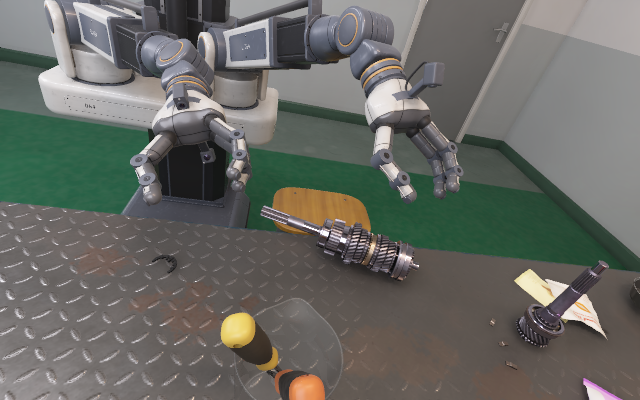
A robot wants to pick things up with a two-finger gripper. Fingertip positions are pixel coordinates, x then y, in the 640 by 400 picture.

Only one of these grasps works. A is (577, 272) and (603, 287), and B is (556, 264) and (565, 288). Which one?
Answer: A

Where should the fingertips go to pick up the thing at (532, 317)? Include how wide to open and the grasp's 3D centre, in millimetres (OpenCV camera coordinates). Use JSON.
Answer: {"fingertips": [[578, 269], [602, 285]], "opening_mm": 36, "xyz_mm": [442, 126, 528]}

